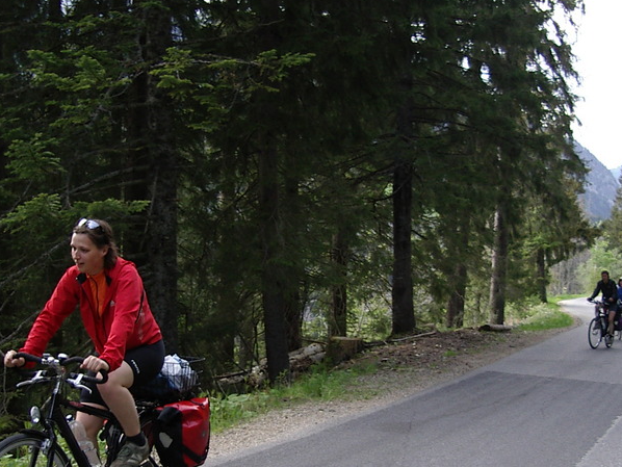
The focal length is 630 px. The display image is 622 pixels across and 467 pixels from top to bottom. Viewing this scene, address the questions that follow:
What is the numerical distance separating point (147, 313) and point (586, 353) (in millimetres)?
13763

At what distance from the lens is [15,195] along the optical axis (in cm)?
789

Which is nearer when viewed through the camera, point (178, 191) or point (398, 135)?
point (178, 191)

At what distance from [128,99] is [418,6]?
5071 mm

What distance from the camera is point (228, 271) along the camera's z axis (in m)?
10.9

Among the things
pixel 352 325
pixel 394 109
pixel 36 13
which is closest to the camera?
pixel 36 13

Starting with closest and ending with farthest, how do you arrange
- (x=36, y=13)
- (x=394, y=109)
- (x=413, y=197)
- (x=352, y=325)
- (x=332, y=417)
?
(x=332, y=417) < (x=36, y=13) < (x=394, y=109) < (x=413, y=197) < (x=352, y=325)

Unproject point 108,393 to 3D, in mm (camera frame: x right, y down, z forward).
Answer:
(-1193, 944, 3625)

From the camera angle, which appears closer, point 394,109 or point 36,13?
point 36,13

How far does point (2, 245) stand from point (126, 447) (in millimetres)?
5919

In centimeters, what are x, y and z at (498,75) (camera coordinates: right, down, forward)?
(439, -367, 1518)

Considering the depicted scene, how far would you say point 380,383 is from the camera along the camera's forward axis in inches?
405

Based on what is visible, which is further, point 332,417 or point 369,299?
point 369,299

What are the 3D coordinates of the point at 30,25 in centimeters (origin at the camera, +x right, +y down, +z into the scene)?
(-393, -290, 898)

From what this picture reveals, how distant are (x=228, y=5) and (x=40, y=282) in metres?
5.62

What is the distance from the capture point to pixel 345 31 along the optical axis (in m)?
10.3

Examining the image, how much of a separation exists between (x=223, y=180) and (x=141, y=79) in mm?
2288

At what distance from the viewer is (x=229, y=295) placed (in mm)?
11345

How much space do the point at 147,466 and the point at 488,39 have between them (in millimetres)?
12475

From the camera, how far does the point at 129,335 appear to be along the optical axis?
145 inches

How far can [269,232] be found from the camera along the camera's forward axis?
10762mm

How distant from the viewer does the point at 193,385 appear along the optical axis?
4.30 meters

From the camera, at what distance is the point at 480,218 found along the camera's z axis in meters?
17.5
